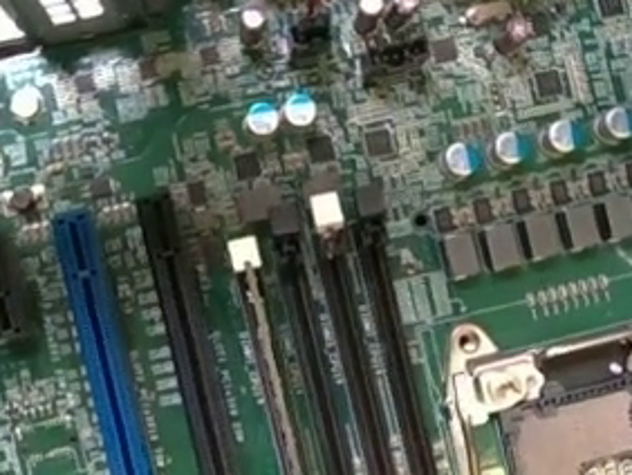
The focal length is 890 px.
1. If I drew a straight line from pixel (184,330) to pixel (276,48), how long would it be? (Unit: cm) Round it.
It comes to 7 cm.
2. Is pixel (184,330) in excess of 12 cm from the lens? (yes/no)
Yes.
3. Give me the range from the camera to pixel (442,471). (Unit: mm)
That's 220 mm.
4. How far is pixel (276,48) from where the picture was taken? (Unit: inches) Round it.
9 in or so.
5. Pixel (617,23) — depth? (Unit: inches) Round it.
Looks like 9 in.
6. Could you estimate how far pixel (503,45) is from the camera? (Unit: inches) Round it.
Roughly 9 in from the viewpoint.
